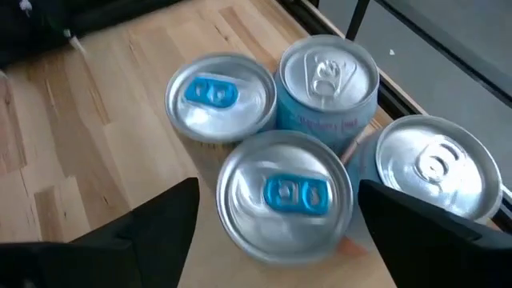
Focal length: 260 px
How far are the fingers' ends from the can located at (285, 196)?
approx. 1.1 cm
